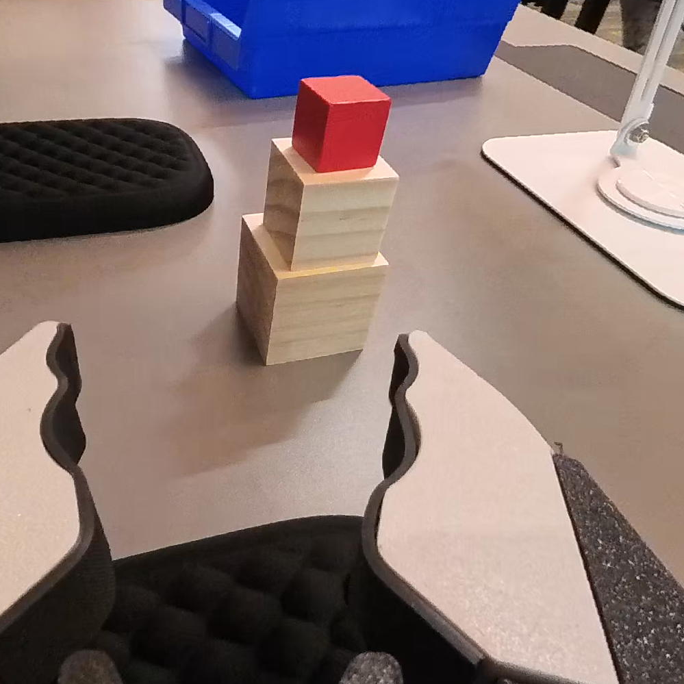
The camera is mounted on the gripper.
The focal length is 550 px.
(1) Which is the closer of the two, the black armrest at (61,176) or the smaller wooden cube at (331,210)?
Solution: The smaller wooden cube is nearer the lens.
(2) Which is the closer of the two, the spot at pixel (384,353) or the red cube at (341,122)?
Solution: The red cube at (341,122) is nearer the lens.
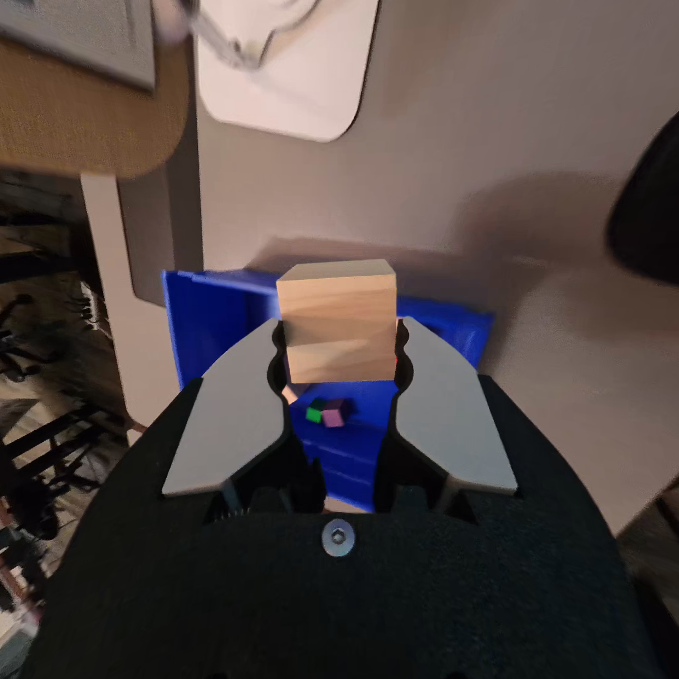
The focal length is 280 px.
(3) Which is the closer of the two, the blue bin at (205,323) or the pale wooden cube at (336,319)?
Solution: The pale wooden cube is nearer the lens.
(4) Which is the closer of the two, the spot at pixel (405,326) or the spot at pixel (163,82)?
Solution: The spot at pixel (405,326) is nearer the lens.
